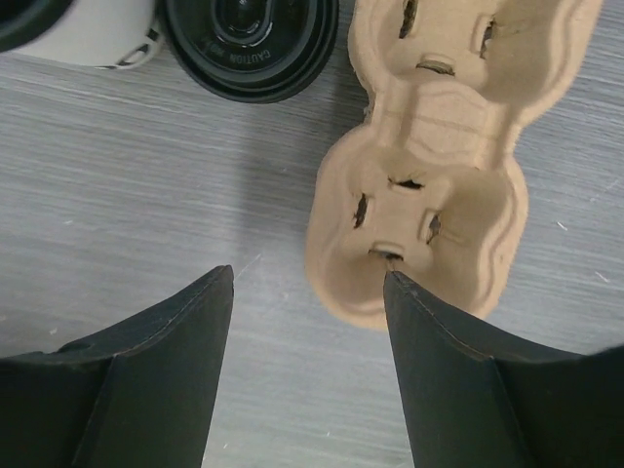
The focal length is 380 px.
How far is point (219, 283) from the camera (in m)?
0.130
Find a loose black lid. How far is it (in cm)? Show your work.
Pixel: (252, 37)
Opposite edges: (172, 51), (331, 51)
Size in pixels = 331 - 172 = 159 px
Physical size ≈ 8.0 cm
Distance = focal length · physical size / size in pixels = 380 · 8.0 / 159 = 19.1 cm
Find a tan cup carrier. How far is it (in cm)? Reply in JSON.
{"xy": [448, 146], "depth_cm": 17.8}
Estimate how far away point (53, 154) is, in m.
0.230
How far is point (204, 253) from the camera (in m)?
0.245
